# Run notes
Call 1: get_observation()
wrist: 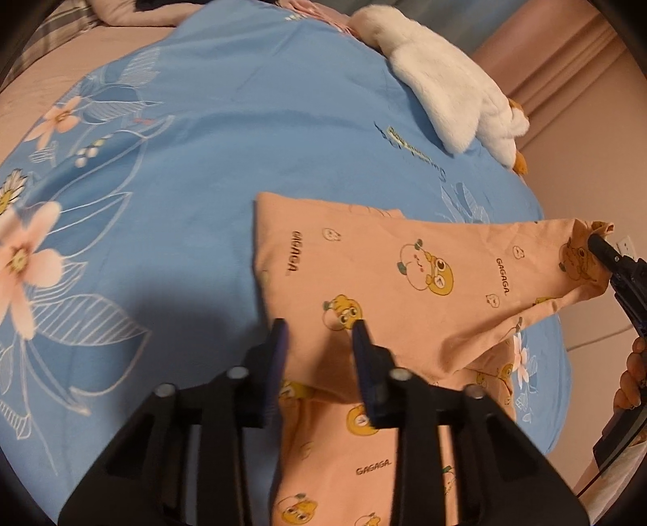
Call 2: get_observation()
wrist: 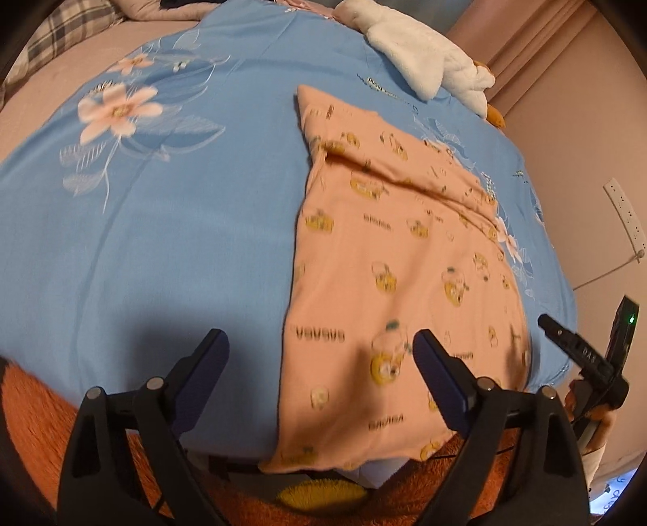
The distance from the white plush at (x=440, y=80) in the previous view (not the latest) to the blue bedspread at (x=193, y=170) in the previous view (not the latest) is 493 mm.
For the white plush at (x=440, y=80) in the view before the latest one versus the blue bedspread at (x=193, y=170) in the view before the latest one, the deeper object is the white plush.
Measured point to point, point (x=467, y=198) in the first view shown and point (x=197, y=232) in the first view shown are 457 mm apart.
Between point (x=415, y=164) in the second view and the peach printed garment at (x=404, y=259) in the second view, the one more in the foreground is the peach printed garment at (x=404, y=259) in the second view.
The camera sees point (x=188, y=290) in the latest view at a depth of 127 mm.
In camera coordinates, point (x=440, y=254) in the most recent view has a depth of 238 mm.
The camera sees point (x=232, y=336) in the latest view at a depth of 127 mm.
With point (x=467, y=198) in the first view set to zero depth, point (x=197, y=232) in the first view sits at -259 mm.
